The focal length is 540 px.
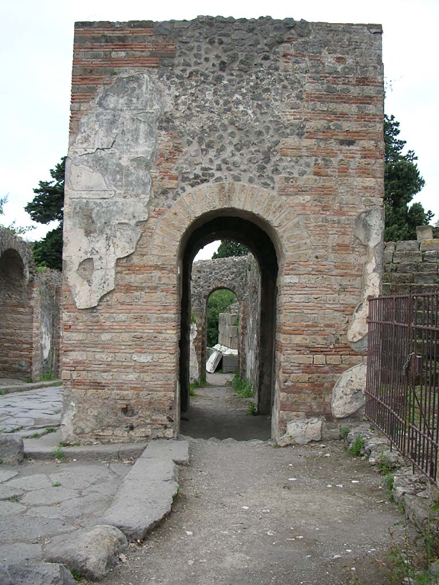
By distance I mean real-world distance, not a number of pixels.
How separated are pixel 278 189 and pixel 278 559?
4088 mm

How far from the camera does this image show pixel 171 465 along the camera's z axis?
510 cm

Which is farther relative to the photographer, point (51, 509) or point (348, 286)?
point (348, 286)

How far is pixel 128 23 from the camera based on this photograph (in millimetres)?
6371

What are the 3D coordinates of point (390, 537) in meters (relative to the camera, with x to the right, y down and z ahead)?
(1.19, 1.70, 3.75)

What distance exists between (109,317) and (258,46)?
11.9 feet

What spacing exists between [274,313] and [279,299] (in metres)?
3.12

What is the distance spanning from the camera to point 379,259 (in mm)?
6312

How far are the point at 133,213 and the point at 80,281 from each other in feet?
3.28

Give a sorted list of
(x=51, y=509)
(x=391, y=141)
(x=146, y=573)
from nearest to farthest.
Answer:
(x=146, y=573), (x=51, y=509), (x=391, y=141)

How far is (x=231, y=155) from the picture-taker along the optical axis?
20.7 feet

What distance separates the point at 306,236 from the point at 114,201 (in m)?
2.27

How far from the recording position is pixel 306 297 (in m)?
6.28

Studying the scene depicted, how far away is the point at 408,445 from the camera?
4.35m

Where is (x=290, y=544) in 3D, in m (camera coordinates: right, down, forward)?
(0.48, 1.71, 3.67)

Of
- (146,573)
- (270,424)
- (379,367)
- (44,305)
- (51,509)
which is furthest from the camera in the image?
(44,305)

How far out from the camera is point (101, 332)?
6.23 meters

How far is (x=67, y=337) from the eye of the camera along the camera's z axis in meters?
6.25

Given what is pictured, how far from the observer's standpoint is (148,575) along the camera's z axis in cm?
325

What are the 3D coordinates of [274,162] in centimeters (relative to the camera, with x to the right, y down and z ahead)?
(64, -152, 633)

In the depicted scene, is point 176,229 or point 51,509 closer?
point 51,509

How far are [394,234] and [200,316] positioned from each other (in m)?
6.09
